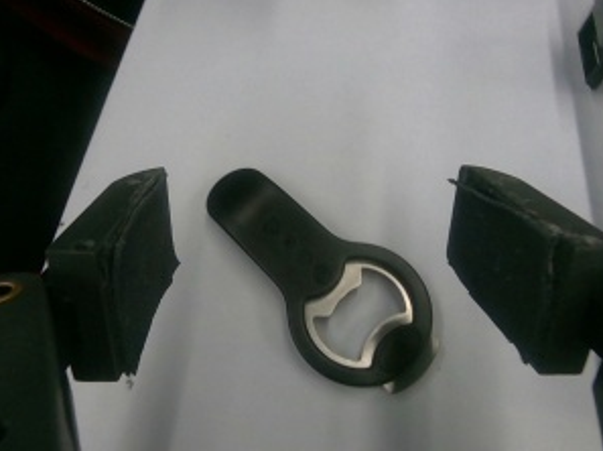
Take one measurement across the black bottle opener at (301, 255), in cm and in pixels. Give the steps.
Real size ≈ 9.6 cm
Opposite edges: (223, 178), (419, 373)
Apparent size = √((419 − 223)² + (373 − 178)²) = 276 px
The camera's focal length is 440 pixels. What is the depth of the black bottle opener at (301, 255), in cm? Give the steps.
Depth = focal length × real size / apparent size = 440 × 9.6 / 276 = 15.3 cm
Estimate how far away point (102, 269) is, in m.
0.07
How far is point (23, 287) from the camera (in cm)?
7.1
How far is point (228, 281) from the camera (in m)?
0.16
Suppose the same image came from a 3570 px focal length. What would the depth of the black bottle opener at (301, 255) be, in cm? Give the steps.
Depth = focal length × real size / apparent size = 3570 × 9.6 / 276 = 124.2 cm
